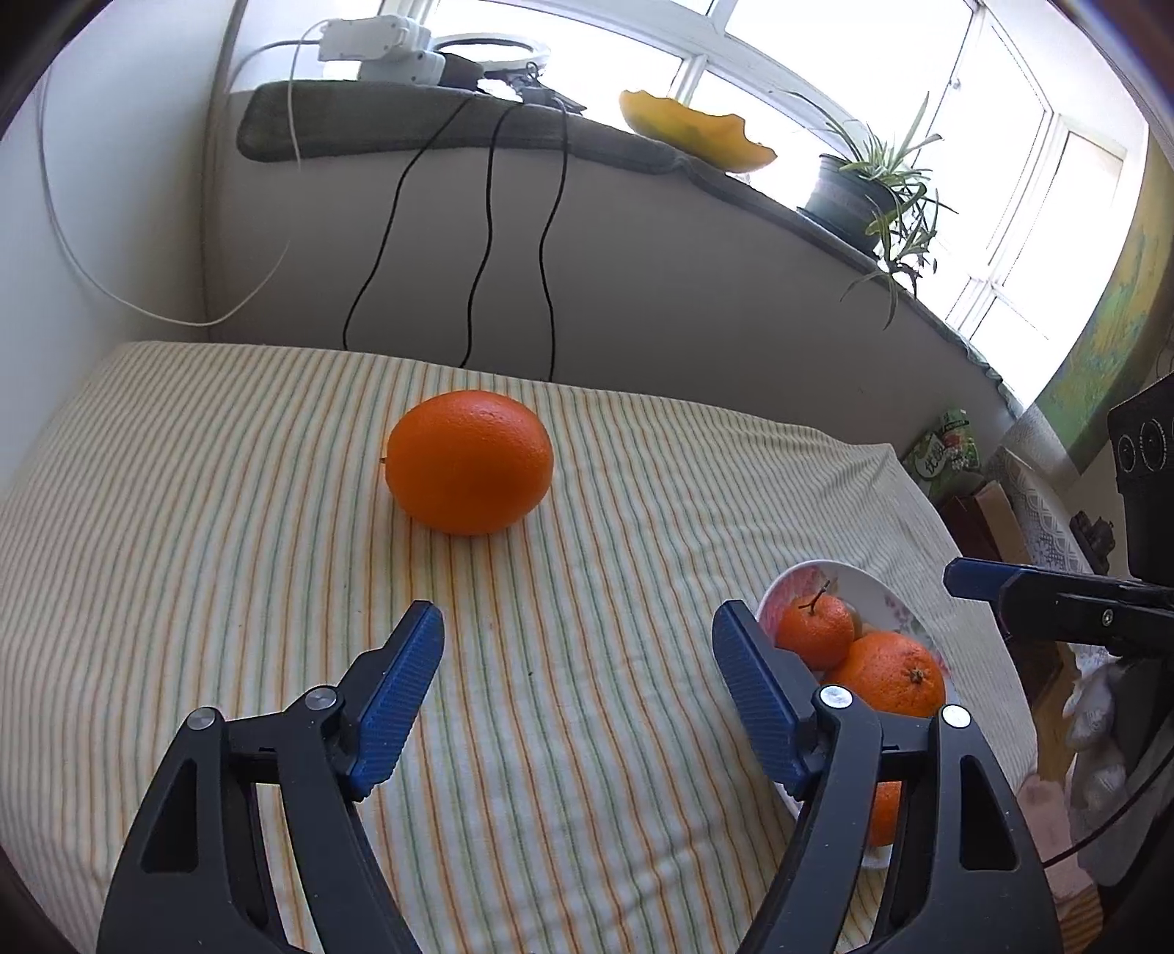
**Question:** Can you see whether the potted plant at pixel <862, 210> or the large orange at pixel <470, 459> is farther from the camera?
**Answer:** potted plant

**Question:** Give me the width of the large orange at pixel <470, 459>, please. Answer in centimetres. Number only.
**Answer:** 7.2

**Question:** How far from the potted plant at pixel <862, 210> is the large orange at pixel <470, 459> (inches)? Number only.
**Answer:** 23.2

